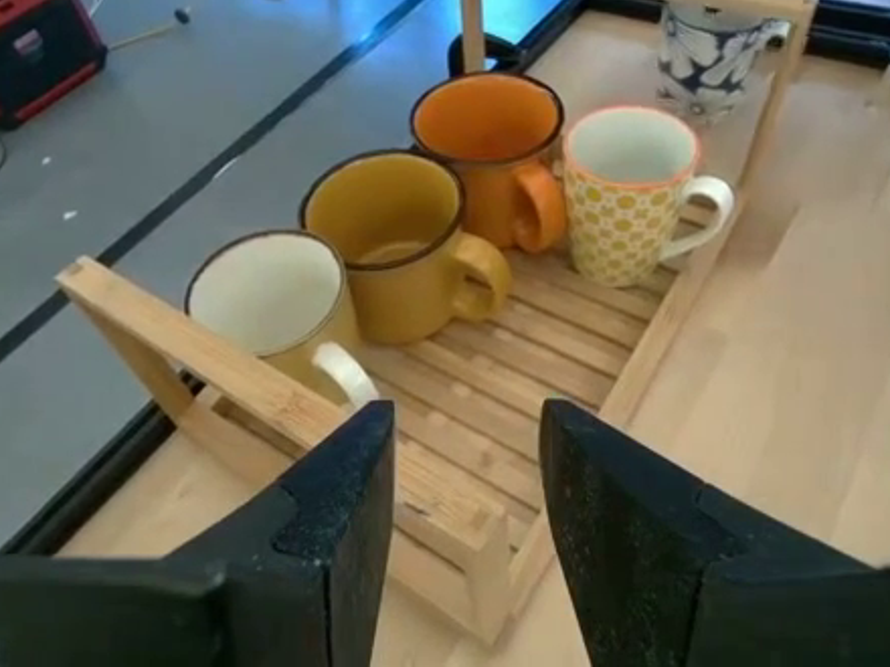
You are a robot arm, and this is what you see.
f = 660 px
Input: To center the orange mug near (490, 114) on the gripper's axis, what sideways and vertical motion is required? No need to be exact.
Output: right: 0.06 metres / up: 0.03 metres
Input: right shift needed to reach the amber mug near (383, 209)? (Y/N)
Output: N
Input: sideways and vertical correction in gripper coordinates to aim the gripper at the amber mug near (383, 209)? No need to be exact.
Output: left: 0.03 metres / down: 0.04 metres
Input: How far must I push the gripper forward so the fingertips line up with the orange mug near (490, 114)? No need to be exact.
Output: 0.44 metres
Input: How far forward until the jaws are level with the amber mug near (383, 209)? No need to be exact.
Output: 0.38 metres
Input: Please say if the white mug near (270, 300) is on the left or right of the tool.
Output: left
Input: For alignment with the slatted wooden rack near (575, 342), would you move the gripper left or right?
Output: right
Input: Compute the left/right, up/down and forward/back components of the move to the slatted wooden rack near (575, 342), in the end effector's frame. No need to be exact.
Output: right: 0.11 metres / down: 0.12 metres / forward: 0.33 metres
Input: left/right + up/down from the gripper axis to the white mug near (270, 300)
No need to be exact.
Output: left: 0.09 metres / down: 0.07 metres
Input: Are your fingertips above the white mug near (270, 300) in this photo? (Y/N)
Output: N
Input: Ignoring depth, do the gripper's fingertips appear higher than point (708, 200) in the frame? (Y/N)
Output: N
